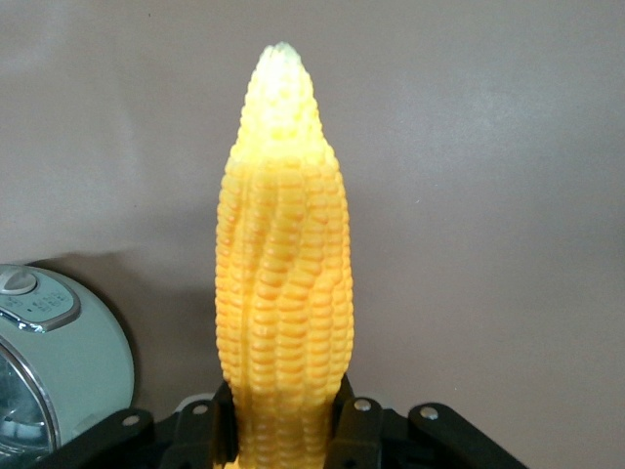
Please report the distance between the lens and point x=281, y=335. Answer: 11.3 cm.
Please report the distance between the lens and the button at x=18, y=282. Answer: 38.4 cm.
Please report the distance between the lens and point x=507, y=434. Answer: 42.9 cm.
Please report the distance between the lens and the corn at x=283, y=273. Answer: 11.1 cm.
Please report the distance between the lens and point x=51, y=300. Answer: 39.6 cm.
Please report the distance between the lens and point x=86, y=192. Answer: 43.1 cm.
